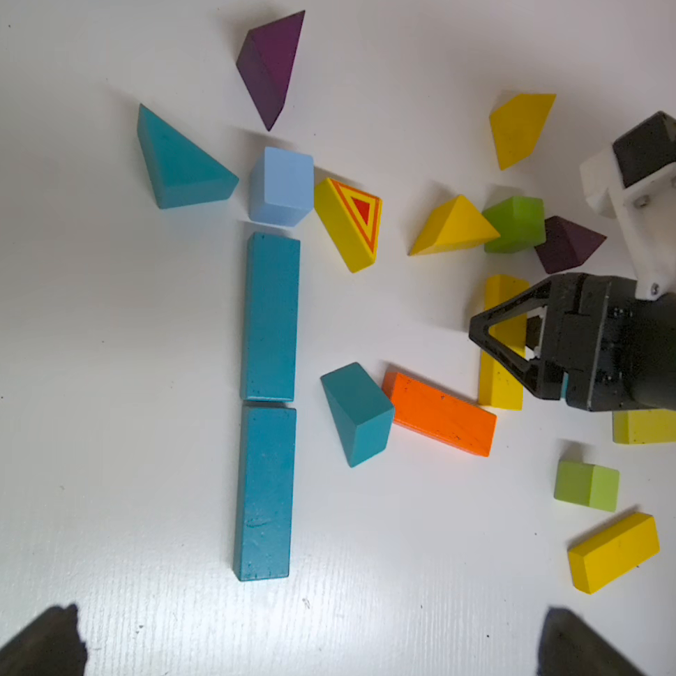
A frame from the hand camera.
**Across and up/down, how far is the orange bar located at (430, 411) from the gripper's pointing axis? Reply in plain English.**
Go 8.0 centimeters right and 7.6 centimeters down.

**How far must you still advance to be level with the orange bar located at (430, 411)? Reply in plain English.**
20.2 centimeters forward.

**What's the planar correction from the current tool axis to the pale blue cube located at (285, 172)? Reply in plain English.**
Jog 1.3 centimeters left and 6.2 centimeters up.

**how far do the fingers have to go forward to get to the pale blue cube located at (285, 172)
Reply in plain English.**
Roughly 21.3 centimeters.

